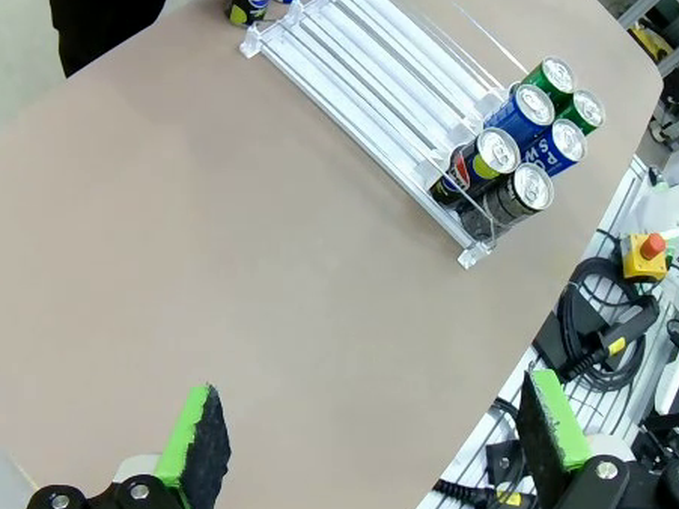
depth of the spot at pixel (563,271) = 686 mm
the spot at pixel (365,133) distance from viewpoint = 633 mm
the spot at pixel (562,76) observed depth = 587 mm
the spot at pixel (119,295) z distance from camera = 497 mm
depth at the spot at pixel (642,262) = 854 mm
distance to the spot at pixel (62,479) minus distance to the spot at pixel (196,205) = -117 mm
